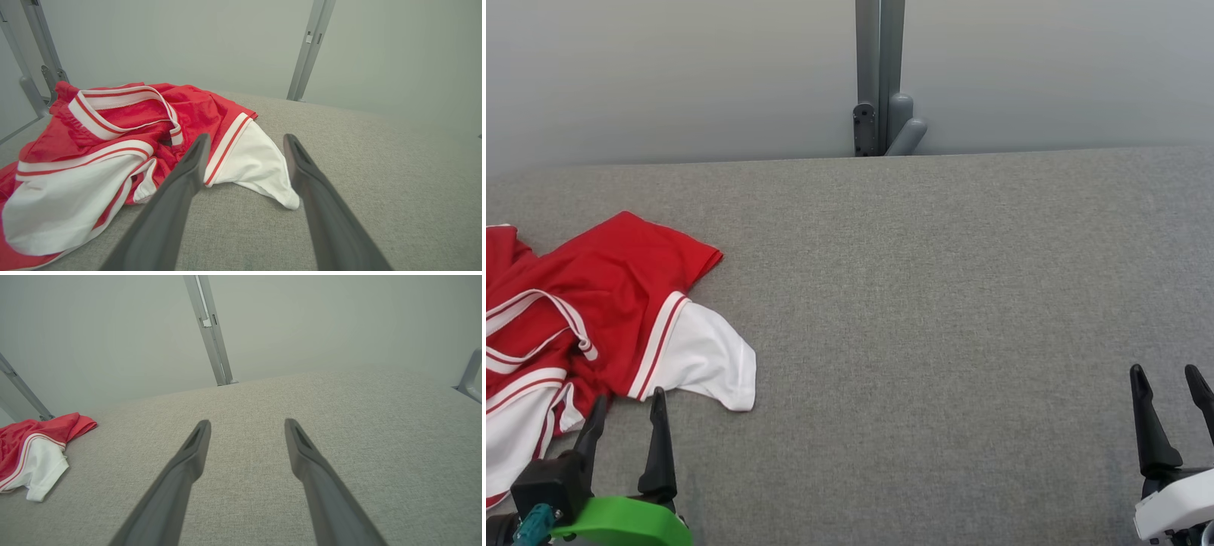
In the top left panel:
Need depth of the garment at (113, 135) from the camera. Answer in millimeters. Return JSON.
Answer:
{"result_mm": 188}
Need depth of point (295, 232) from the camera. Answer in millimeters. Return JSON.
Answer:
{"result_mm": 191}
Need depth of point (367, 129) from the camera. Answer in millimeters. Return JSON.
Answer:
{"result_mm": 380}
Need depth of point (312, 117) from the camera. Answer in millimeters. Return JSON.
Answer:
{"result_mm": 390}
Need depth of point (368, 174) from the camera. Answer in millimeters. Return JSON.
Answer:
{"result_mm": 266}
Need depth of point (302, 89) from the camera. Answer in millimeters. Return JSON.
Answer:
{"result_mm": 767}
